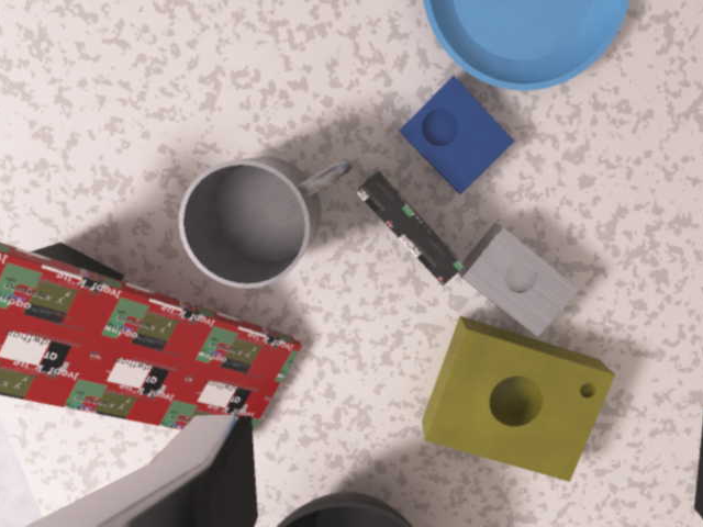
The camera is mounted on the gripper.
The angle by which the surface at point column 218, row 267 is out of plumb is 0°.
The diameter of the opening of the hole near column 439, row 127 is 2.7 cm.
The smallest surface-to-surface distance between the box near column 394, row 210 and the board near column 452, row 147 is 3.2 cm.
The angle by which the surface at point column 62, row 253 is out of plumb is 0°.
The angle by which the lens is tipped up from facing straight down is 12°.
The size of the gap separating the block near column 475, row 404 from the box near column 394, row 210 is 4.2 cm.
